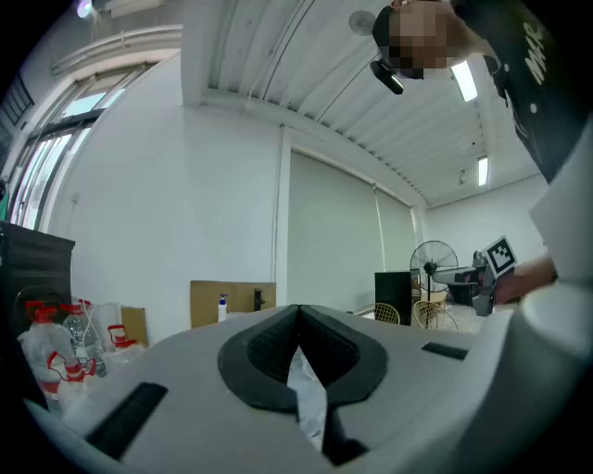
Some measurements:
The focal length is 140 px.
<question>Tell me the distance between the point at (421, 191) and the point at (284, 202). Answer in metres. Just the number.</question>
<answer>3.92</answer>
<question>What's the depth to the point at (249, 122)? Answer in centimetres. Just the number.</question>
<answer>119</answer>
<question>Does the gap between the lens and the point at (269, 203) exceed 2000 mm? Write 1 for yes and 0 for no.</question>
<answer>0</answer>
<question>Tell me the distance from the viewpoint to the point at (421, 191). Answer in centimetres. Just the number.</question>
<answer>290</answer>
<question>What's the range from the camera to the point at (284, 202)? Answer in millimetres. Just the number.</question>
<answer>1193</answer>
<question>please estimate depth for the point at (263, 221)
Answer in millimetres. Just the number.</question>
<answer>1100</answer>
